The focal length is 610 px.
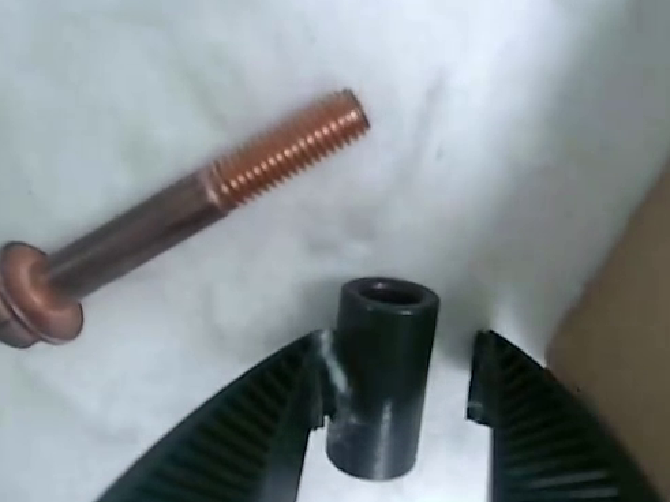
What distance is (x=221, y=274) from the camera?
133mm

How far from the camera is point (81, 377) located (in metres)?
0.140

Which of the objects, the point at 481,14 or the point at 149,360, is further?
the point at 149,360

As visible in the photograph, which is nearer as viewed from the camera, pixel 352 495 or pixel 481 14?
pixel 481 14

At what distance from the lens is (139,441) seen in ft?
0.472

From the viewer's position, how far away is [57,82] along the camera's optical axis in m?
0.124

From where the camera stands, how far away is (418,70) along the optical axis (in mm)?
119

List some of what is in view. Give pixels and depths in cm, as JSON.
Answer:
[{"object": "black sleeve", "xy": [385, 375], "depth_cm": 11.9}, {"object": "copper bolt", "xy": [169, 220], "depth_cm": 12.4}]

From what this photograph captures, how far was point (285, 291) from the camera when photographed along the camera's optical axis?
133 mm

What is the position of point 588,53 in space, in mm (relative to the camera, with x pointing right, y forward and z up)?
(49, 116, 38)

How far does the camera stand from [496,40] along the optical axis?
0.384 ft

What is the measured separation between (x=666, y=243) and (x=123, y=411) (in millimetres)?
119

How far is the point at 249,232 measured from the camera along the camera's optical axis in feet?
0.426

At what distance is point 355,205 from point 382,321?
0.026 meters

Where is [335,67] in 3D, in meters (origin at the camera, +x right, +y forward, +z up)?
(0.000, 0.120, 0.035)

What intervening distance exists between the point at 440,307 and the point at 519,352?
0.070 ft

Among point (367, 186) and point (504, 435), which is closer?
point (504, 435)

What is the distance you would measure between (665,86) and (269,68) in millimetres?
77
